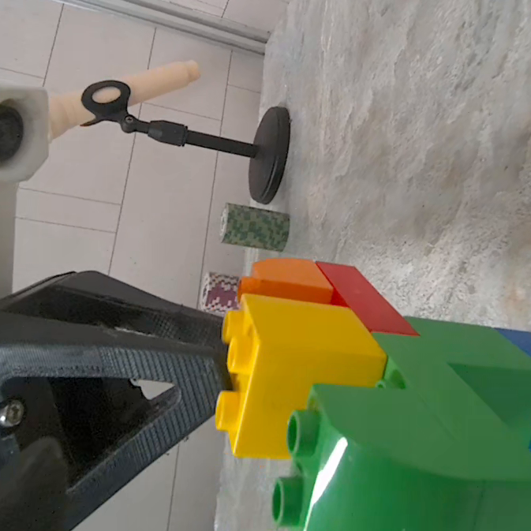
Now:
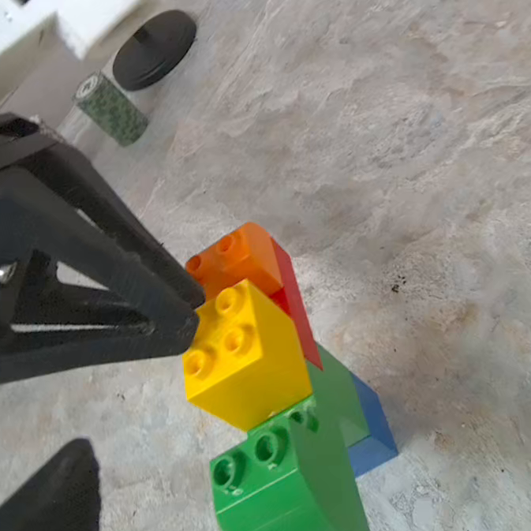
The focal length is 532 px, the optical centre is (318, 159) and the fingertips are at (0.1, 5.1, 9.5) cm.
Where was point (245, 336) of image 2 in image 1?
[250, 342]
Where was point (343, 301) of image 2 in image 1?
[498, 255]
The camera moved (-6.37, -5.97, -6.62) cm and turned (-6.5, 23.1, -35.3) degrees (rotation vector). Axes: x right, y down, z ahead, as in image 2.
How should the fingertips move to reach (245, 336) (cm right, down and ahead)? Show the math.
Same point in image 1: (250, 342)
Lens distortion: small
With the camera's turn undone = (250, 342) rotated by (6.5, -23.1, 35.3) degrees = (-71, 152)
Parallax in x = -71 - 245 = -316 px
Pixels from centre = -71 - 318 = -389 px
Depth = (focal length * move right - pixels from centre * move ahead) / parallax = (532 * (-6.37) - (-389) * (-6.62)) / (-316) = (-3388.84 - 2575.18) / (-316) = -5964.02 / (-316) = 18.9 cm
Right of the camera ≈ -2.6 cm
Down from the camera ≈ 5.8 cm
Offset = (right, down, depth) - fingertips = (-2.6, 5.8, 18.9) - (0.1, 5.1, 9.5) = (-2.7, 0.7, 9.4) cm
Between the fingers? no
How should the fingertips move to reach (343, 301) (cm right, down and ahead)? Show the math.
Same point in image 1: (498, 255)
Lens distortion: small
With the camera's turn undone = (498, 255) rotated by (6.5, -23.1, 35.3) degrees = (223, 213)
Parallax in x = 223 - 343 = -120 px
Pixels from centre = 223 - 318 = -95 px
Depth = (focal length * move right - pixels from centre * move ahead) / parallax = (532 * (-6.37) - (-95) * (-6.62)) / (-120) = (-3388.84 - 628.9) / (-120) = -4017.74 / (-120) = 33.5 cm
Right of the camera ≈ 1.6 cm
Down from the camera ≈ 8.3 cm
Offset = (right, down, depth) - fingertips = (1.6, 8.3, 33.5) - (0.1, 5.1, 9.5) = (1.5, 3.2, 24.0) cm
Between the fingers? no
